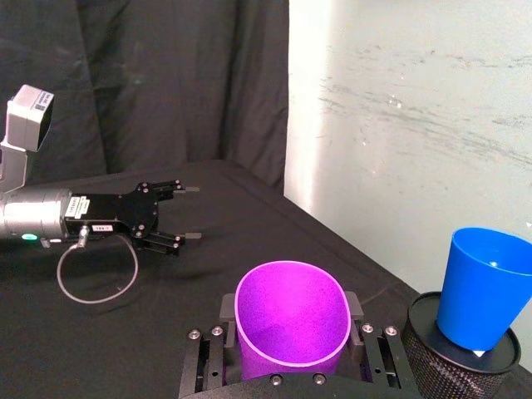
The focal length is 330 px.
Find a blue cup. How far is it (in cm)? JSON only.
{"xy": [486, 290], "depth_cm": 22.4}
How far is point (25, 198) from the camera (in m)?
0.35
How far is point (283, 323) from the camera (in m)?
0.17
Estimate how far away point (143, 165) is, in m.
0.82
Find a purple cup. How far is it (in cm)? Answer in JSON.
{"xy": [293, 315], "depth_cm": 17.1}
